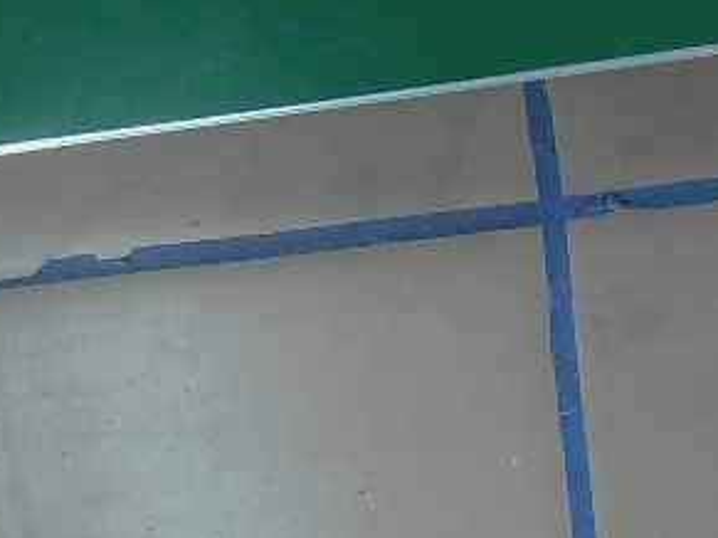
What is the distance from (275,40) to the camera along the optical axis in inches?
15.94

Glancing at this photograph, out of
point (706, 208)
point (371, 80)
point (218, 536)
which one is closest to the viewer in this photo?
point (371, 80)

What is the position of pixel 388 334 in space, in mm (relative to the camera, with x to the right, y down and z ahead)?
(12, 27, 482)

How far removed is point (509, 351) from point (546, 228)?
5.3cm

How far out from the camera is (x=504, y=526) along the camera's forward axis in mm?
483

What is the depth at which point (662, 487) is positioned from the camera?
1.554ft

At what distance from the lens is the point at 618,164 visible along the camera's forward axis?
465 mm

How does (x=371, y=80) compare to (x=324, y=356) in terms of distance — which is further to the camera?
(x=324, y=356)

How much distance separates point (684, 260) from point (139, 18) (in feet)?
0.750

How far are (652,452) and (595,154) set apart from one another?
0.127 m

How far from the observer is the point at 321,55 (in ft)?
1.322

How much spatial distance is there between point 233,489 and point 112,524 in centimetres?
5.5

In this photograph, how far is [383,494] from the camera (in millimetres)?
488

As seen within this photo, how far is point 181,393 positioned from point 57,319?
0.195ft

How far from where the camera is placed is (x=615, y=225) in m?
0.467

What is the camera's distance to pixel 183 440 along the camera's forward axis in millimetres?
496

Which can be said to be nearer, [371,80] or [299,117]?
[371,80]

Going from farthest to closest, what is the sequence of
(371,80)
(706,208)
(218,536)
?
(218,536), (706,208), (371,80)

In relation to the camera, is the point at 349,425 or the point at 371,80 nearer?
the point at 371,80

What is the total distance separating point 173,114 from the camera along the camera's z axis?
411 millimetres

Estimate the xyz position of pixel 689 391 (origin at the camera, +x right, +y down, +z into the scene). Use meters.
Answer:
(0.138, 0.051, 0.469)

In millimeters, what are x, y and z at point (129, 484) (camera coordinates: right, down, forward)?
(-99, 93, 500)

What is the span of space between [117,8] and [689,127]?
22.2 centimetres
